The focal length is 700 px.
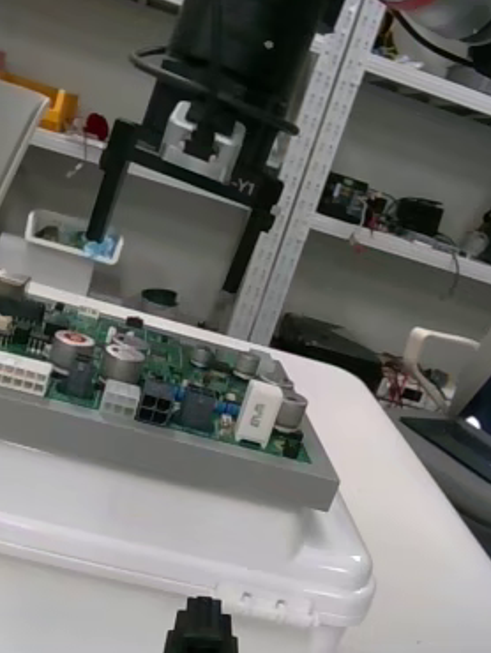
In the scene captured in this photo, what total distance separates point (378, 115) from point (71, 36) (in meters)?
1.234

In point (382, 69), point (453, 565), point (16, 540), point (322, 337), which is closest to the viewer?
point (16, 540)

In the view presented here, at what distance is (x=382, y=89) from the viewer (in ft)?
9.469

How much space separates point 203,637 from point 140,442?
0.163 m

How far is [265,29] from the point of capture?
1.411ft

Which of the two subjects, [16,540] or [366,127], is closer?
[16,540]

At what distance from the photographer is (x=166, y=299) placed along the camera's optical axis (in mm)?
2893

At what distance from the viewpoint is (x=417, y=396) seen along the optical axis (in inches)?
111.33

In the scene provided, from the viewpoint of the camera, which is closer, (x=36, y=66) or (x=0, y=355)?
(x=0, y=355)

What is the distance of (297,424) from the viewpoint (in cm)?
31.4

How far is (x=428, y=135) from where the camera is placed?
2949 mm

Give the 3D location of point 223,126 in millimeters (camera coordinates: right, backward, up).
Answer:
(-13, -415, 115)

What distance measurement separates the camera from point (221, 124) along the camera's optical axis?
415 millimetres

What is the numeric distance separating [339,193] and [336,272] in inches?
16.45

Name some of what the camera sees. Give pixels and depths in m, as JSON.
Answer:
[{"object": "black plug", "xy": [198, 652], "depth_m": 0.109}]

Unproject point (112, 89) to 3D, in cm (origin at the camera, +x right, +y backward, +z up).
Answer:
(-51.7, -275.4, 91.3)

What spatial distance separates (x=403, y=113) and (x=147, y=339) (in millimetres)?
2769

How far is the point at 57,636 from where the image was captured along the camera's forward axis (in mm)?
294
